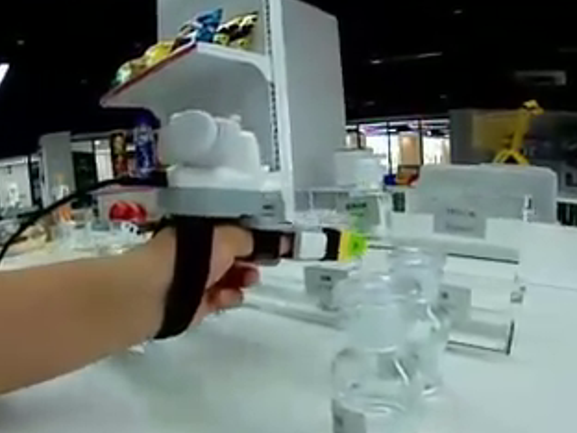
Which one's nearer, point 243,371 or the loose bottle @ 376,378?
That would be the loose bottle @ 376,378.
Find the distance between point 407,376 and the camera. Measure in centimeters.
It's roughly 15.7 cm from the lens.
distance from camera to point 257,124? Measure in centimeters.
About 127.9 cm.
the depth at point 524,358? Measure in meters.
About 0.249 m.
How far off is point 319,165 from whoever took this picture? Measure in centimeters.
Around 341.5 cm.
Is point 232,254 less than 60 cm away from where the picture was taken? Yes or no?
Yes.
